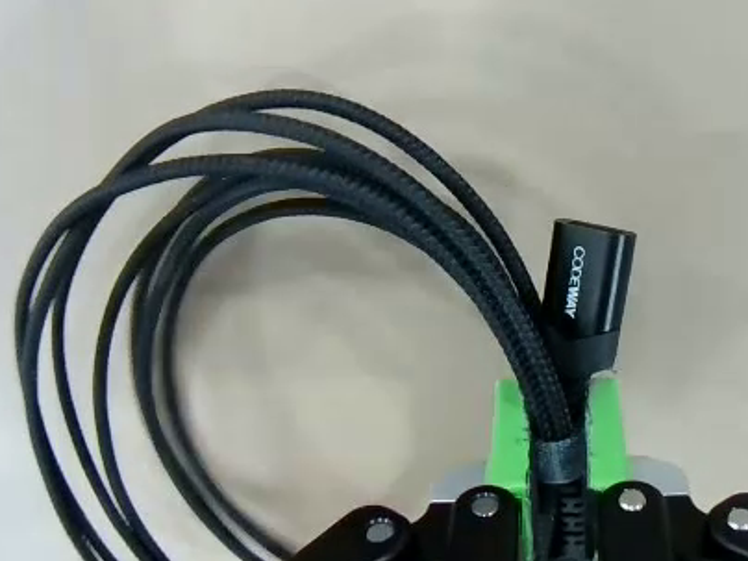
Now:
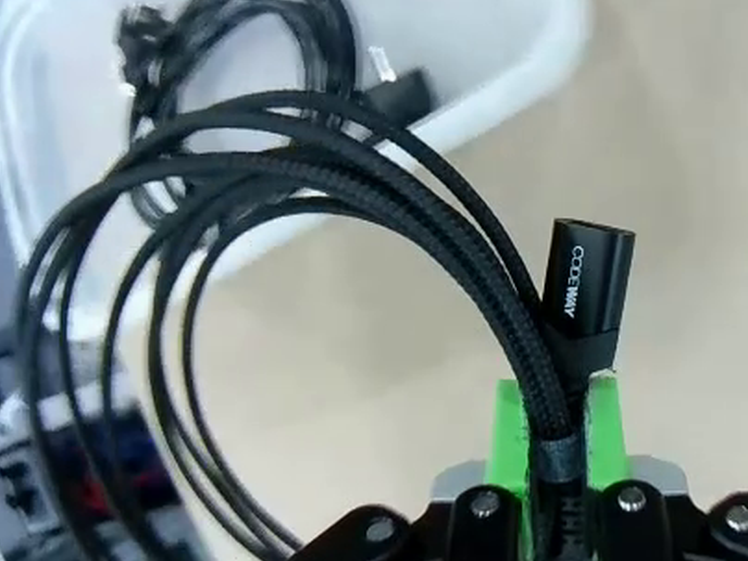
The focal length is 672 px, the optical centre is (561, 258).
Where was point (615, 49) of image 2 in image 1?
out of view
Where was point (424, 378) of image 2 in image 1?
out of view
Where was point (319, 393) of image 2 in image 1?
out of view
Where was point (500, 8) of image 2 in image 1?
out of view
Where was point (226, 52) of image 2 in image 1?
out of view
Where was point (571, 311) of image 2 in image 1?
moved
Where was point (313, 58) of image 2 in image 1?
out of view
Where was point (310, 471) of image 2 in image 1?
out of view
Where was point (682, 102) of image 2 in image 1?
out of view
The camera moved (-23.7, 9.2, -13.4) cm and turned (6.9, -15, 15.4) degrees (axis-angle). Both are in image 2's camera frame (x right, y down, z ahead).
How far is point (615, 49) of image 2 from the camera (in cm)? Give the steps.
In image 1: out of view, so can't triangulate
Estimated depth ≈ 34.3 cm
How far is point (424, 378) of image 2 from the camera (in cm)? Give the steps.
In image 1: out of view, so can't triangulate
Estimated depth ≈ 38.0 cm
